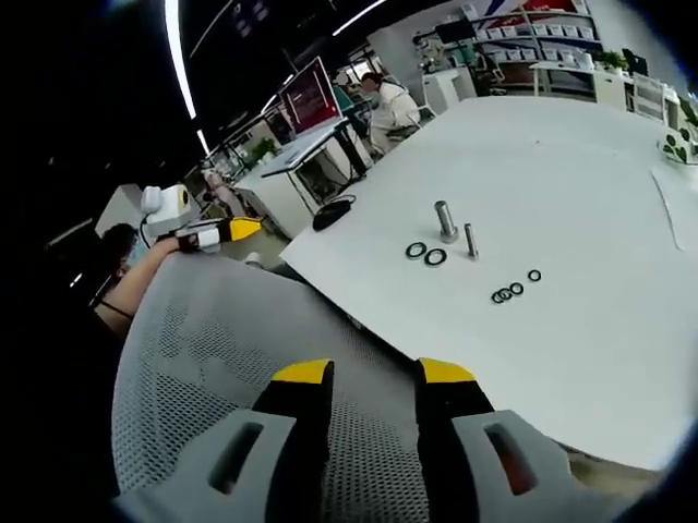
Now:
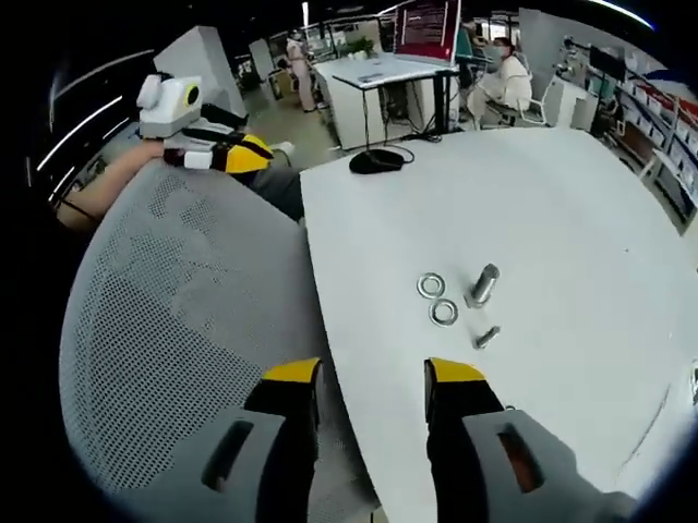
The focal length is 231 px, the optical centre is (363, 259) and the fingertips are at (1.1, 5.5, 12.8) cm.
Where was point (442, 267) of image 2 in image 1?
[416, 236]
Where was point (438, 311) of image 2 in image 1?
[431, 259]
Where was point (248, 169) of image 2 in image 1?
[251, 233]
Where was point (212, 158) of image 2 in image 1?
[219, 233]
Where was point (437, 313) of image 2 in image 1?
[431, 260]
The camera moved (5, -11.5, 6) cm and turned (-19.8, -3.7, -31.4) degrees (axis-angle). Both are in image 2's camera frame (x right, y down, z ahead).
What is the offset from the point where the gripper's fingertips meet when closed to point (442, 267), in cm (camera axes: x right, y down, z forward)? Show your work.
Same point in image 1: (416, 236)
Lens distortion: small
With the camera's turn undone = (416, 236) rotated by (19.8, 3.7, 31.4) degrees = (463, 192)
Shift in y = 192 - 267 = -75 px
Pixels from centre = 192 - 259 = -67 px
Depth = (focal length * move down - pixels from centre * move ahead) / shift = (231 * (-11.5) - (-67) * 6) / (-75) = (-2656.5 - (-402)) / (-75) = -2254.5 / (-75) = 30.1 cm
Right of the camera: about 10.7 cm
Down from the camera: about 1.0 cm
From the fingertips = (right, down, depth) - fingertips = (10.7, 1.0, 30.1) - (1.1, 5.5, 12.8) = (9.6, -4.5, 17.3) cm
Is that point where the fingertips would close? no
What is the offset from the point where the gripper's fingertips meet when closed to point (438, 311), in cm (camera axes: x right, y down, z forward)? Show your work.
Same point in image 1: (431, 259)
Lens distortion: small
With the camera's turn undone = (431, 259) rotated by (19.8, 3.7, 31.4) degrees = (461, 222)
Shift in y = 222 - 311 = -89 px
Pixels from centre = 222 - 259 = -37 px
Depth = (focal length * move down - pixels from centre * move ahead) / shift = (231 * (-11.5) - (-37) * 6) / (-89) = (-2656.5 - (-222)) / (-89) = -2434.5 / (-89) = 27.4 cm
Right of the camera: about 9.5 cm
Down from the camera: about 6.5 cm
From the fingertips = (right, down, depth) - fingertips = (9.5, 6.5, 27.4) - (1.1, 5.5, 12.8) = (8.4, 1.0, 14.6) cm
Is that point where the fingertips would close? no
